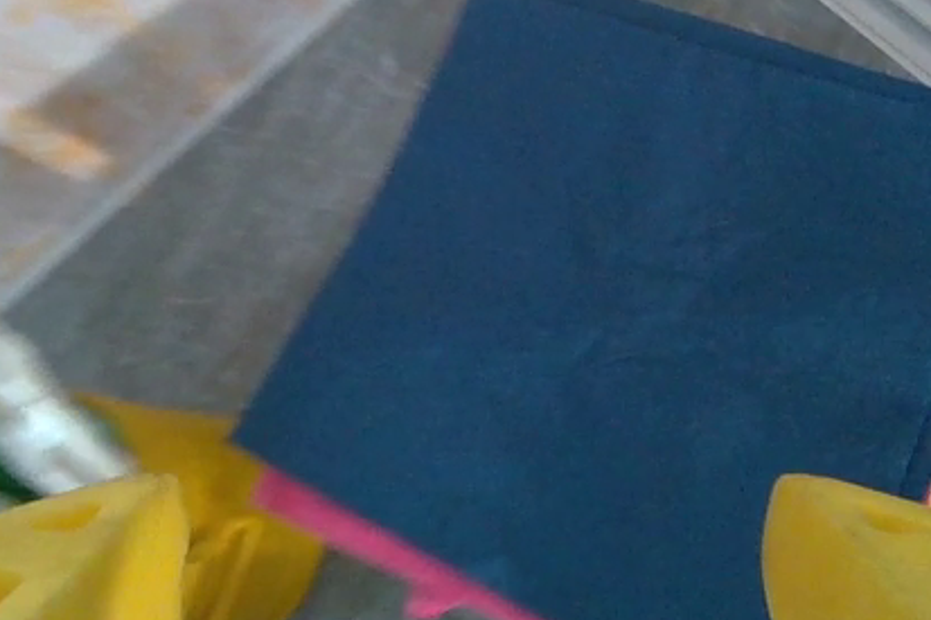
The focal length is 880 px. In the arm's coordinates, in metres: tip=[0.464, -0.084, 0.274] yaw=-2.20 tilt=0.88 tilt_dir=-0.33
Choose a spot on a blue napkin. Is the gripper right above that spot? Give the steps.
Blue napkin: pixel (659, 271)
Going straight down, the gripper lands at: (700, 527)
Offset right in the image ≈ -0.005 m
Offset up in the image ≈ 0.079 m
Image right, in the arm's axes = (cos(yaw), sin(yaw)) = (cos(-2.20), sin(-2.20)) = (-0.589, -0.808)
Image up, in the arm's axes = (-sin(yaw), cos(yaw)) = (0.808, -0.589)
Move = offset right · image right + offset up · image up = -0.005 · (-0.589, -0.808) + 0.079 · (0.808, -0.589) = (0.067, -0.042) m
Goal = tip + move = (0.464, -0.084) + (0.067, -0.042) = (0.531, -0.126) m
Distance to move = √(0.067² + (-0.042)²) = 0.079 m
Lined up (within 0.02 m)? 0.079 ≥ 0.02, so no
